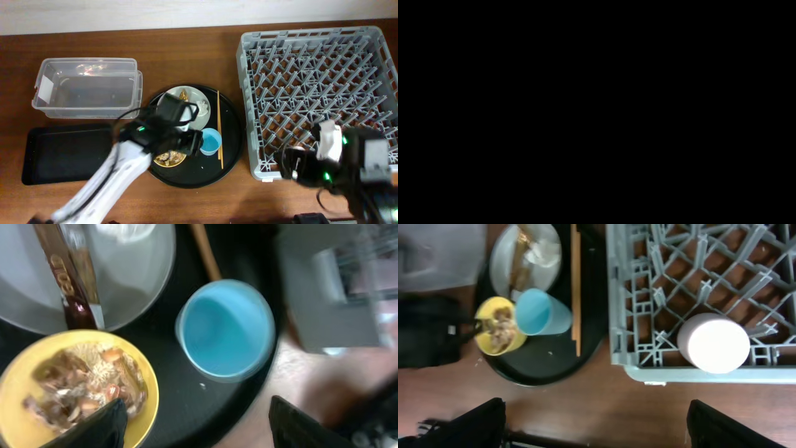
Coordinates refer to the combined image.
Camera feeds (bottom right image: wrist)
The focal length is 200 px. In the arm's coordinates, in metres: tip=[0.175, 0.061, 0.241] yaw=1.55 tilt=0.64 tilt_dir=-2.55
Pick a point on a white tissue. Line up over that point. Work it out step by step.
White tissue: pixel (544, 247)
Where the gripper would land: (654, 371)
Offset right in the image ≈ -0.201 m
Offset up in the image ≈ 0.228 m
Image right, in the arm's axes = (cos(yaw), sin(yaw)) = (cos(1.55), sin(1.55)) = (0.021, 1.000)
Image up, in the arm's axes = (-sin(yaw), cos(yaw)) = (-1.000, 0.021)
Move = offset right × image right + offset up × image up = -0.201 × (0.021, 1.000) + 0.228 × (-1.000, 0.021) = (-0.232, -0.196) m
Goal = tip + move = (0.175, 0.061) + (-0.232, -0.196) = (-0.057, -0.135) m
Length of the move = √((-0.232)² + (-0.196)²) = 0.304 m
Lined up already (within 0.02 m)? 0.304 ≥ 0.02, so no
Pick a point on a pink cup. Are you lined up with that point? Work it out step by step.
Pink cup: pixel (712, 342)
Where the gripper would land: (654, 371)
Offset right in the image ≈ 0.067 m
Offset up in the image ≈ 0.037 m
Image right, in the arm's axes = (cos(yaw), sin(yaw)) = (cos(1.55), sin(1.55)) = (0.021, 1.000)
Image up, in the arm's axes = (-sin(yaw), cos(yaw)) = (-1.000, 0.021)
Move = offset right × image right + offset up × image up = 0.067 × (0.021, 1.000) + 0.037 × (-1.000, 0.021) = (-0.036, 0.068) m
Goal = tip + move = (0.175, 0.061) + (-0.036, 0.068) = (0.139, 0.129) m
Length of the move = √((-0.036)² + 0.068²) = 0.077 m
Lined up (within 0.02 m)? 0.077 ≥ 0.02, so no
